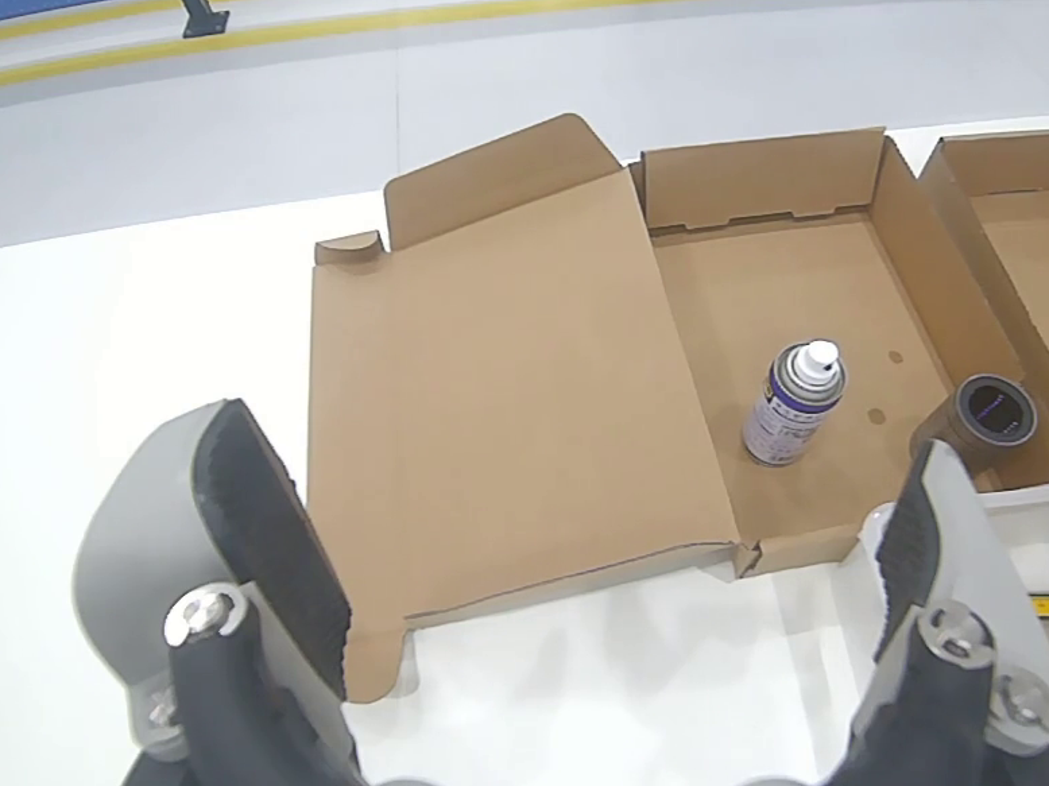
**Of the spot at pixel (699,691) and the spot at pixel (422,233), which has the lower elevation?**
The one that's lower is the spot at pixel (699,691).

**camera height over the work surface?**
The lens's height over the work surface is 0.422 m.

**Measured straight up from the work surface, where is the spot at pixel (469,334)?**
Measured up from the work surface, the spot at pixel (469,334) is at 0.028 m.

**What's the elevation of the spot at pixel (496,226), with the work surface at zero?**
The spot at pixel (496,226) is 0.034 m above the work surface.

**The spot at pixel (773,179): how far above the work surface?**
The spot at pixel (773,179) is 0.040 m above the work surface.

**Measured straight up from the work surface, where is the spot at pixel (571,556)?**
The spot at pixel (571,556) is 0.043 m above the work surface.

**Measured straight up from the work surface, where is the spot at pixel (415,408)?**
Measured up from the work surface, the spot at pixel (415,408) is at 0.018 m.

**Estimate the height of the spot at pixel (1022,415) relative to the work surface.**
Measured up from the work surface, the spot at pixel (1022,415) is at 0.068 m.

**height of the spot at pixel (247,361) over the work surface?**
The spot at pixel (247,361) is 0.000 m above the work surface.

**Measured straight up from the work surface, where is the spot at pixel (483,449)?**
Relative to the work surface, the height of the spot at pixel (483,449) is 0.030 m.

